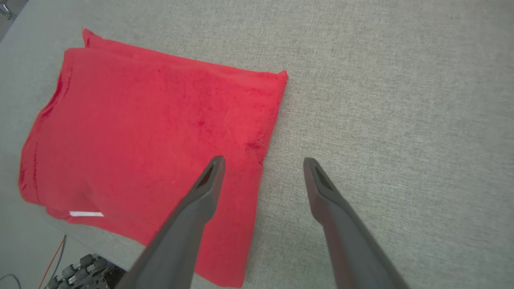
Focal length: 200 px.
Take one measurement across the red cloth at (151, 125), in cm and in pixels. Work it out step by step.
True size: about 16.0 cm
Edge pixels: (128, 236), (167, 55)
Apparent size = sqrt((167 - 128)^2 + (236 - 55)^2) = 185 px
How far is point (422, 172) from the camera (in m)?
0.131
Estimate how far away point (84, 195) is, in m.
0.161
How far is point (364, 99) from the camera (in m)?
0.148
